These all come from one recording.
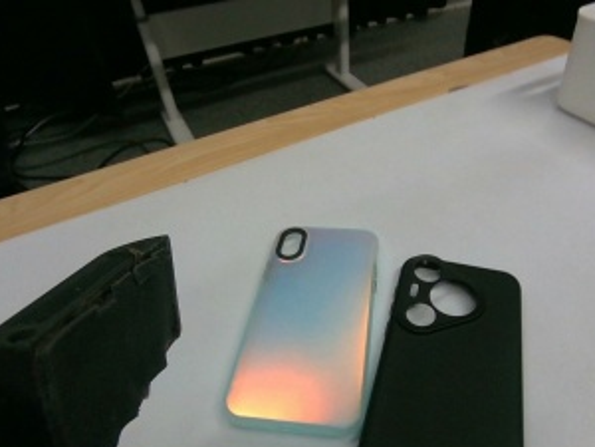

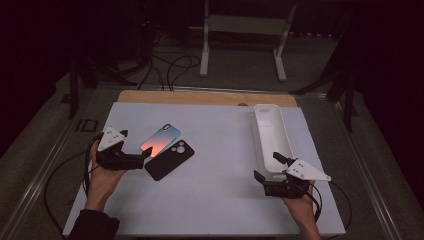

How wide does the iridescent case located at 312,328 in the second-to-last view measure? 74 millimeters.
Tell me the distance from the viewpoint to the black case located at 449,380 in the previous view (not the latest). 229 millimeters.
